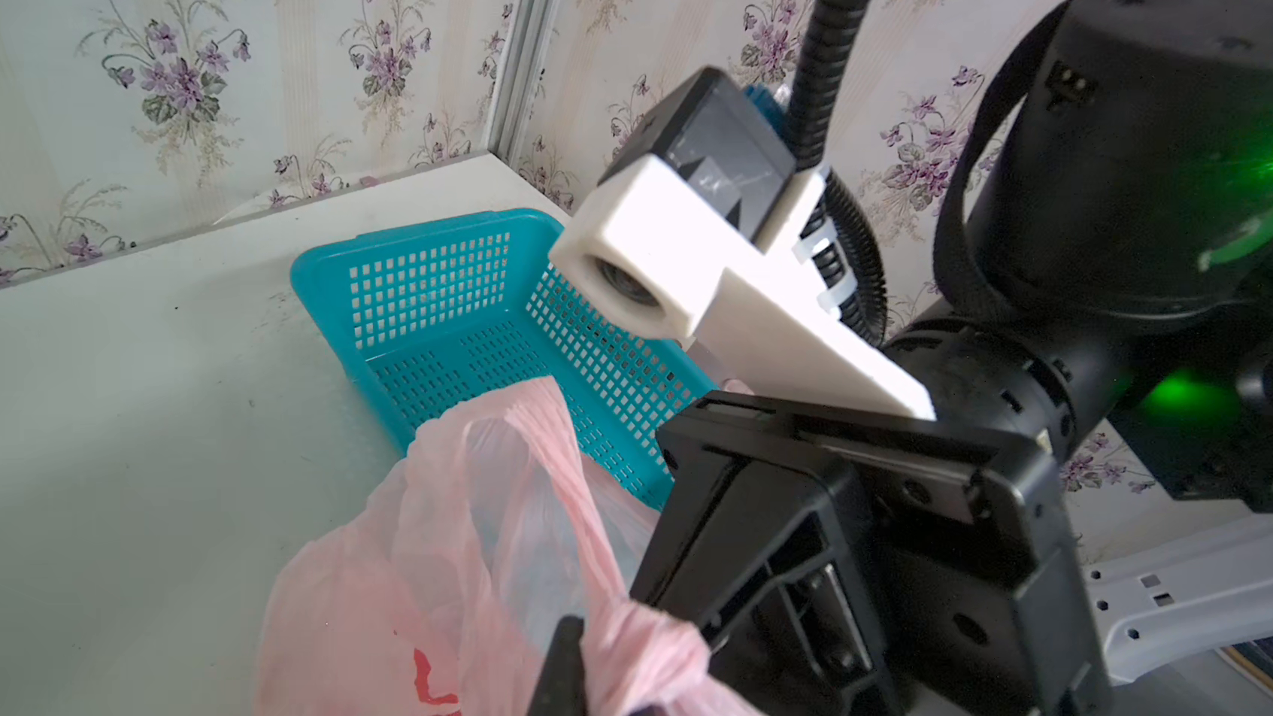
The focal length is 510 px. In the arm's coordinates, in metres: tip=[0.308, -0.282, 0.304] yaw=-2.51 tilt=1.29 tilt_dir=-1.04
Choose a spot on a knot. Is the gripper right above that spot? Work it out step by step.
Knot: pixel (647, 644)
Going straight down, the gripper lands at: (594, 641)
Gap right in the picture ≈ 0.003 m
Gap up in the picture ≈ -0.006 m
Picture right, in the arm's axes = (cos(yaw), sin(yaw)) = (cos(-2.51), sin(-2.51)) = (-0.807, -0.590)
Picture up, in the arm's axes = (-sin(yaw), cos(yaw)) = (0.590, -0.807)
Move = gap right * picture right + gap up * picture up = 0.003 * (-0.807, -0.590) + (-0.006) * (0.590, -0.807) = (-0.006, 0.003) m
Goal = tip + move = (0.308, -0.282) + (-0.006, 0.003) = (0.302, -0.279) m
Length of the move = sqrt((-0.006)^2 + 0.003^2) = 0.007 m
Lined up (within 0.02 m)? 0.007 < 0.02, so yes
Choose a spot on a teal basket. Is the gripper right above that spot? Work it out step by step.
Teal basket: pixel (425, 302)
Going straight down, the gripper lands at: (594, 641)
Gap right in the picture ≈ -0.083 m
Gap up in the picture ≈ 0.348 m
Picture right, in the arm's axes = (cos(yaw), sin(yaw)) = (cos(-2.51), sin(-2.51)) = (-0.807, -0.590)
Picture up, in the arm's axes = (-sin(yaw), cos(yaw)) = (0.590, -0.807)
Move = gap right * picture right + gap up * picture up = -0.083 * (-0.807, -0.590) + 0.348 * (0.590, -0.807) = (0.272, -0.232) m
Goal = tip + move = (0.308, -0.282) + (0.272, -0.232) = (0.580, -0.514) m
Length of the move = sqrt(0.272^2 + (-0.232)^2) = 0.358 m
Lined up (within 0.02 m)? 0.358 >= 0.02, so no
